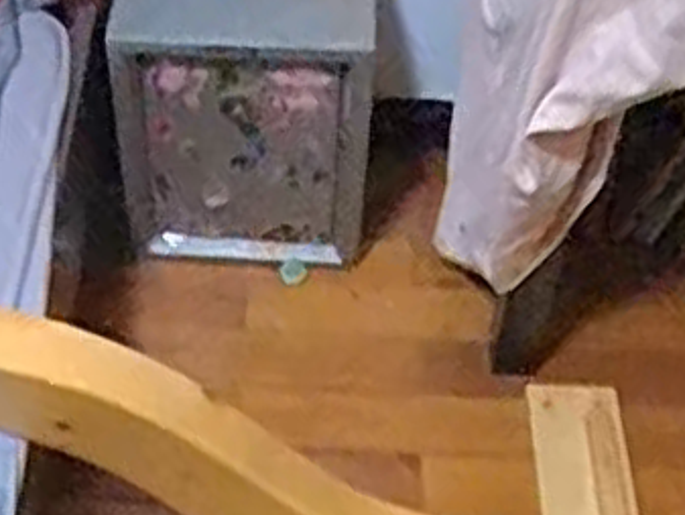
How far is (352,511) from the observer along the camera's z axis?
126.5 cm

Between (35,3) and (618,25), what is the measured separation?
70.2 centimetres

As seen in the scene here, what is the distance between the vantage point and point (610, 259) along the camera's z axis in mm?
1675

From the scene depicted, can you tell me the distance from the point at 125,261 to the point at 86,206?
0.089m

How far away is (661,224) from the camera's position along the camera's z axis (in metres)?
1.656

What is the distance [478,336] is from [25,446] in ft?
2.201

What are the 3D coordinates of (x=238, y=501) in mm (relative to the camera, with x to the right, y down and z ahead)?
(-101, 237, 1243)

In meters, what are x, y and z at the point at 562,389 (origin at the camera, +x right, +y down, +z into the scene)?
(0.268, 0.161, 1.579)

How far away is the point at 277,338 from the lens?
1.636 meters

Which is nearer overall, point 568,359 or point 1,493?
point 1,493

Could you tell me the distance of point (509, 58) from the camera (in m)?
1.443

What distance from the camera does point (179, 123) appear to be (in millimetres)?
1534

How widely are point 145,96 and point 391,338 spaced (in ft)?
1.437

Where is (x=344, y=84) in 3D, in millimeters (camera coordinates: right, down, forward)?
(2, -203, 1492)

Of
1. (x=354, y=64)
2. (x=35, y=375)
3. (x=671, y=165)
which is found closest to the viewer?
(x=35, y=375)

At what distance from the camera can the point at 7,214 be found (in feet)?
4.310

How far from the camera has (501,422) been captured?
1.551 meters

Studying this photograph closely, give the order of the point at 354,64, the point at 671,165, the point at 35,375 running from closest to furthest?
the point at 35,375, the point at 354,64, the point at 671,165

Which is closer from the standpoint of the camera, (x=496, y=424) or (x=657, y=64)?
(x=657, y=64)

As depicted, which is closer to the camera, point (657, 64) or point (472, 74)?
point (657, 64)

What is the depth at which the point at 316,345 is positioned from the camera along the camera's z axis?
5.347ft

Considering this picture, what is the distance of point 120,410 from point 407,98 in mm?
764

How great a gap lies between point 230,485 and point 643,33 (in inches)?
22.20
